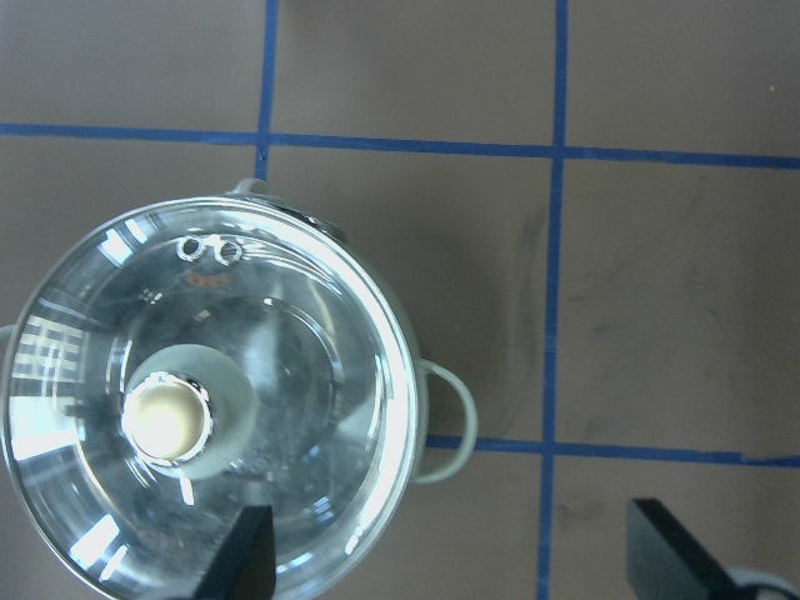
<question>Before grasping the lid at (209, 365), should you move the gripper right?
A) No
B) Yes</question>
<answer>A</answer>
<question>How deep is the lid at (209, 365) relative to the fingertips, in the gripper's pointing direction?
A) 0.066 m
B) 0.300 m
C) 0.140 m
D) 0.031 m</question>
<answer>C</answer>
<question>What's the tool-frame vertical offset between the gripper's line and the lid at (209, 365) in m?</question>
<answer>0.012 m up</answer>
